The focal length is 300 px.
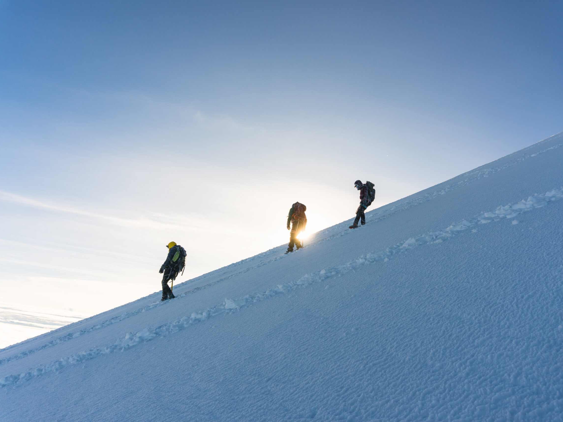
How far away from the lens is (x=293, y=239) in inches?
456

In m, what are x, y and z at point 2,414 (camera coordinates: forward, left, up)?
(3.19, 2.88, -2.11)

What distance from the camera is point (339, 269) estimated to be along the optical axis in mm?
5099

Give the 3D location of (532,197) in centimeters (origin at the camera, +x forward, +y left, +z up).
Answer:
(515, -446, 24)

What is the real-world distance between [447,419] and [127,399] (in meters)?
2.60

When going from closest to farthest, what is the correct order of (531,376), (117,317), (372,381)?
(531,376) < (372,381) < (117,317)

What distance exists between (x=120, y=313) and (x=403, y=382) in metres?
9.95

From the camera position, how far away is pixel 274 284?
5661 millimetres

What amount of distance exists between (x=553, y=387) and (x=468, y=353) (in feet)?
1.52

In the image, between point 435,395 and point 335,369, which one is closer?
point 435,395

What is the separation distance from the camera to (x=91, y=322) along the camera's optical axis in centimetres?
991

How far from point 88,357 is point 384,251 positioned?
16.3 feet

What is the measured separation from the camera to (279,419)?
1.85 metres

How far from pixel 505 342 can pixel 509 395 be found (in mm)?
465

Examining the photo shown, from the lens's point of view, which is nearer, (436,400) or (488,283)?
(436,400)

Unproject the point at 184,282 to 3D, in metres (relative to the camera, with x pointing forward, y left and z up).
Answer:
(14.14, 4.50, -3.40)

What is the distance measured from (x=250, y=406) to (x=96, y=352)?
3774 mm

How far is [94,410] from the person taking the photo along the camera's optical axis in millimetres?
2699

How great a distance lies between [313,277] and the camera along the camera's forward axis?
5130 millimetres

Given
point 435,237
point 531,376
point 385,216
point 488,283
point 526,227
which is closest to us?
point 531,376

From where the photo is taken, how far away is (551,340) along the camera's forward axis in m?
1.78

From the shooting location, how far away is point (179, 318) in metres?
5.25

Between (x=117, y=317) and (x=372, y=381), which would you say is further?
(x=117, y=317)
